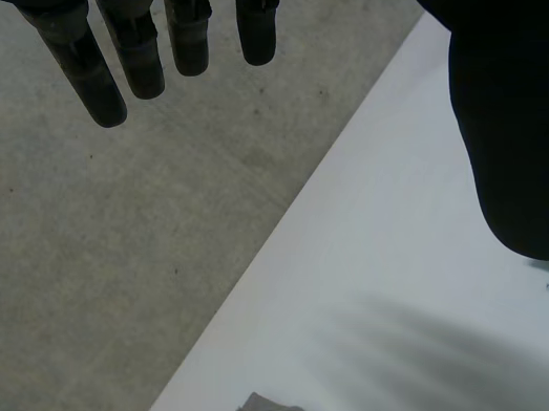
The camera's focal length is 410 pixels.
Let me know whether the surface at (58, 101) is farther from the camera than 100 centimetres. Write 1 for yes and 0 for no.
0

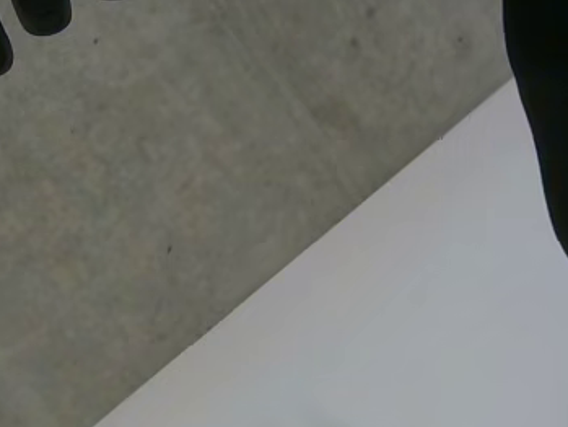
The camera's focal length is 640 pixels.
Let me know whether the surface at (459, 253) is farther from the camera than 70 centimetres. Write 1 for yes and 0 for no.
0

